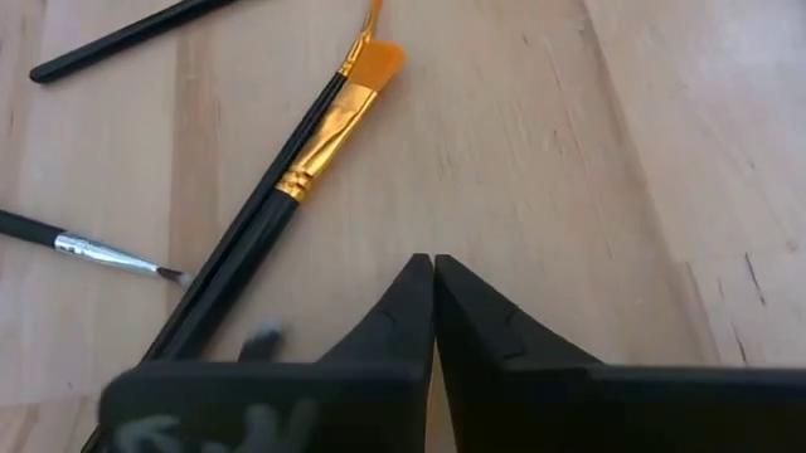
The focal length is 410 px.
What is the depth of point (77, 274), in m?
0.116
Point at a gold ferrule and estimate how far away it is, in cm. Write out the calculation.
Pixel: (350, 105)
Opposite edges: (289, 194), (363, 86)
Size in pixels = sqrt((363 - 289)^2 + (194 - 86)^2) = 131 px
Actual size: about 3.7 cm
Distance = focal length * actual size / size in pixels = 410 * 3.7 / 131 = 11.6 cm
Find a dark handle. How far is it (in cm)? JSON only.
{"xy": [20, 227], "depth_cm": 11.6}
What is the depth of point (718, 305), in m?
0.096
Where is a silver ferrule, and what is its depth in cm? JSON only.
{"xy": [71, 244], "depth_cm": 11.4}
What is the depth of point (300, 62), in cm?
12.7
